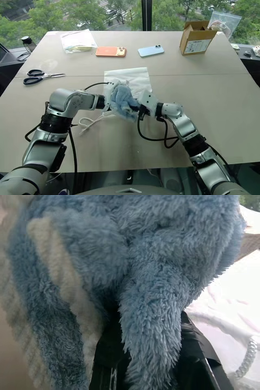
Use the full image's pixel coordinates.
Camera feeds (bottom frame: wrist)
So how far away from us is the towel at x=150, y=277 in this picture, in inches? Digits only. 2
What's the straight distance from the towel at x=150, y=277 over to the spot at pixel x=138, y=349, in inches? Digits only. 1
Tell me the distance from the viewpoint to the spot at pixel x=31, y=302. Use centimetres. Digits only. 7
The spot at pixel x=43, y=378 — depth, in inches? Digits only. 3
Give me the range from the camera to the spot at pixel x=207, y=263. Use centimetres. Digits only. 6
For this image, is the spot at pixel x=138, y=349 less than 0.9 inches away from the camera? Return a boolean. false
